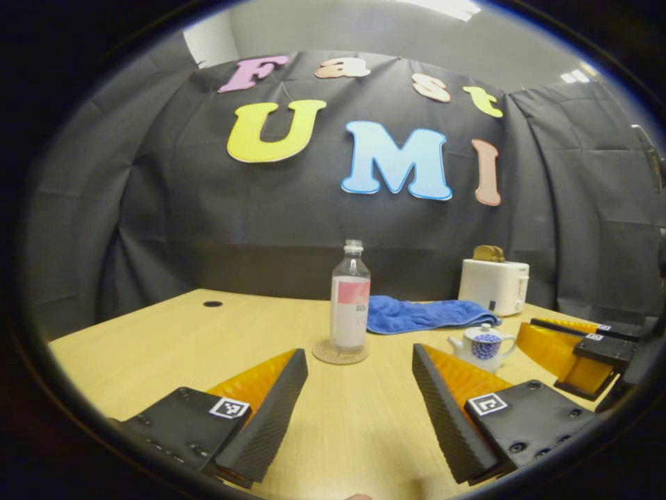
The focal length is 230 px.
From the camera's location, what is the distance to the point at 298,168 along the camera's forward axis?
2.172 feet

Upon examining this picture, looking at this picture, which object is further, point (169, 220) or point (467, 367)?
point (169, 220)

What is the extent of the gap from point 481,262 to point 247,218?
2.443 feet

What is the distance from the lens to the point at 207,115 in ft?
2.180

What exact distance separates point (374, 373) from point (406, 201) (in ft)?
1.863

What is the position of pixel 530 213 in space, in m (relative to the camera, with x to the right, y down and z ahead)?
(0.852, -0.190, 0.668)

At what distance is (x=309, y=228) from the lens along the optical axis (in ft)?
2.188

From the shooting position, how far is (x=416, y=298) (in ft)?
2.222

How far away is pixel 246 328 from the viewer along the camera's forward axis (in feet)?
1.427

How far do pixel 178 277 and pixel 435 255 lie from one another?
3.034ft

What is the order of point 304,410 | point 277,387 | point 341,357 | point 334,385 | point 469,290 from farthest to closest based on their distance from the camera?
point 469,290 > point 341,357 > point 334,385 > point 304,410 > point 277,387

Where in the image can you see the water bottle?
[349, 295]

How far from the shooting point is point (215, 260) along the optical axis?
685mm

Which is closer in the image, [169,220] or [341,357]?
[341,357]

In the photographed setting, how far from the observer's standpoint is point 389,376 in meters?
0.275

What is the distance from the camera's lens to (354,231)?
66.7cm

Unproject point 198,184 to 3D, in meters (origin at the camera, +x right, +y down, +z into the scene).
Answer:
(-0.490, -0.267, 0.661)

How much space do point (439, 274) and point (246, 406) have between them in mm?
720
